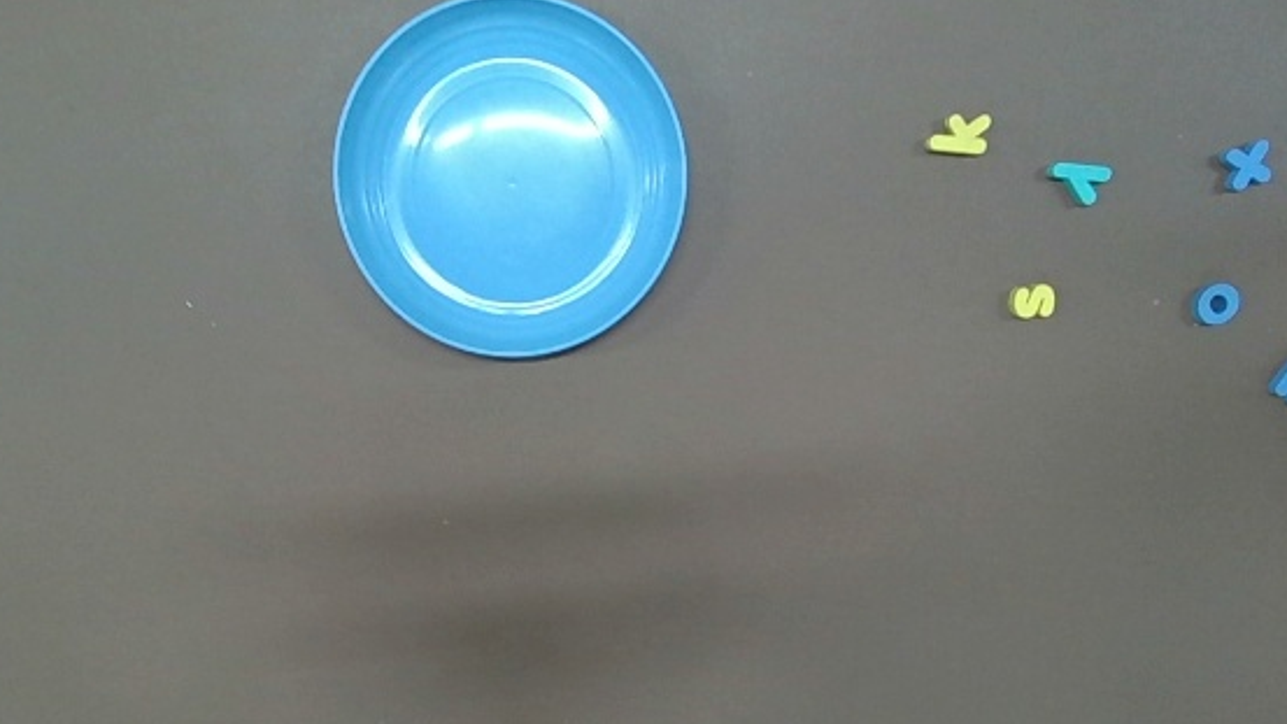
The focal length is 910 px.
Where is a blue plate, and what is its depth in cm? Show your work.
Pixel: (510, 143)
Edge pixels: (383, 47), (638, 302)
Size in the image = sqrt((638 - 383)^2 + (302 - 47)^2) = 361 px
Real size: about 19.8 cm
Distance = focal length * real size / size in the image = 910 * 19.8 / 361 = 49.9 cm
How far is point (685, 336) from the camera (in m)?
0.542
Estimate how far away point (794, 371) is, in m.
0.547
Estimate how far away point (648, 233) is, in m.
0.517
